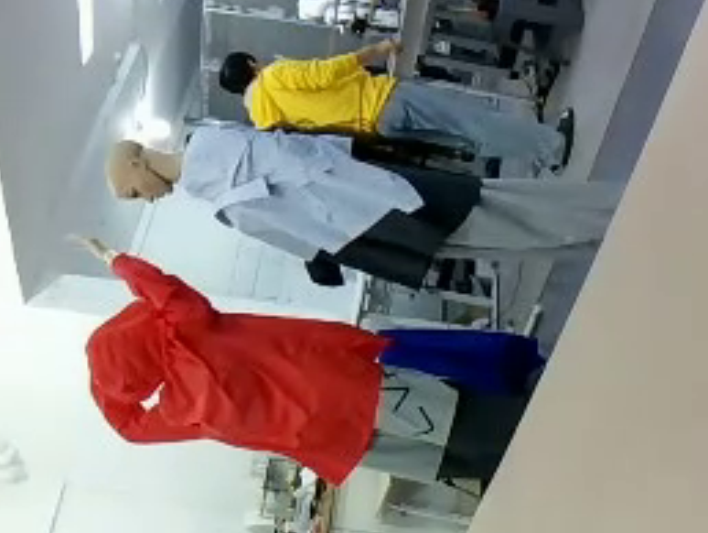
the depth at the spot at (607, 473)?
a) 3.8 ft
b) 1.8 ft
b
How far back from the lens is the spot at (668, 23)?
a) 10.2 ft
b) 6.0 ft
a
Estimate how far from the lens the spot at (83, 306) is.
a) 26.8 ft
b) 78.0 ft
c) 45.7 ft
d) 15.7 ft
d
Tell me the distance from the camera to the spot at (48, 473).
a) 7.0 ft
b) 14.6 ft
b
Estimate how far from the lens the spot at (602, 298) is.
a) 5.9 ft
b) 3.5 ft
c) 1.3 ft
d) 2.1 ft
d
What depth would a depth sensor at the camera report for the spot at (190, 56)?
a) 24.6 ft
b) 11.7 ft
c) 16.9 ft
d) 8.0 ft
c
